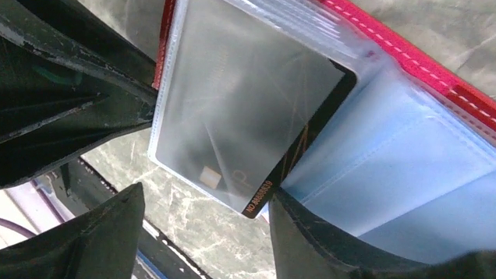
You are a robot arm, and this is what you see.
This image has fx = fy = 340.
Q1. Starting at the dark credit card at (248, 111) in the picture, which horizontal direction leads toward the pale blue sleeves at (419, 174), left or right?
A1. Right.

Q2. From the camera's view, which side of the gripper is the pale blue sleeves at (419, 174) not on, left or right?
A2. Left.

